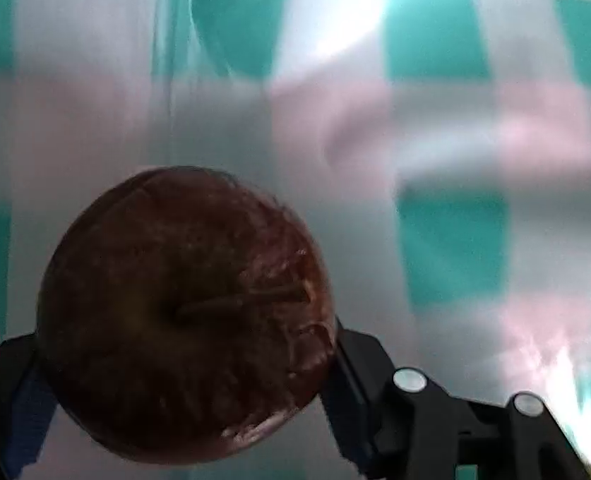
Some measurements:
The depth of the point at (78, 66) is 0.139 meters.
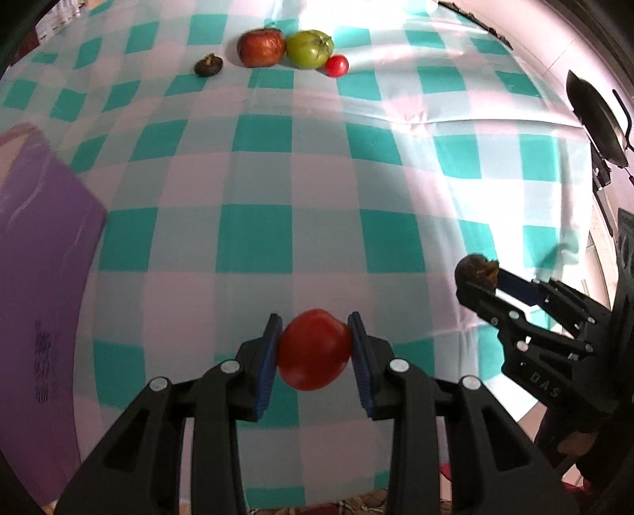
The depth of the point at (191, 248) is 0.163 meters.
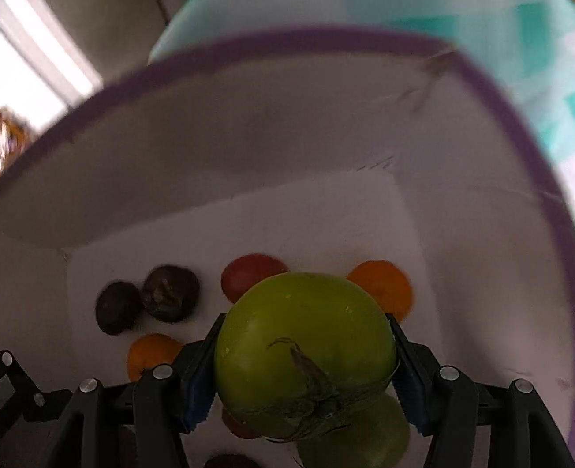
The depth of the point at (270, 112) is 0.127 meters.
